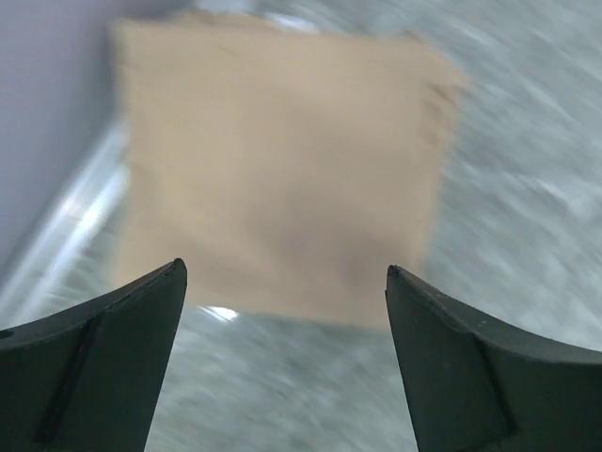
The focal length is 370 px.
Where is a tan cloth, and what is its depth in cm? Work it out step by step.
Pixel: (285, 157)
Edge pixels: (128, 156), (437, 186)
Apparent span = sqrt((437 - 128)^2 + (186 - 156)^2) = 310 px
Actual span: about 24.9 cm
Depth = focal length * actual span / apparent span = 370 * 24.9 / 310 = 29.7 cm
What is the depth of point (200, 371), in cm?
30.7
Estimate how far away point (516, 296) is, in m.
0.314
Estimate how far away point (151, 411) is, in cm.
11.8
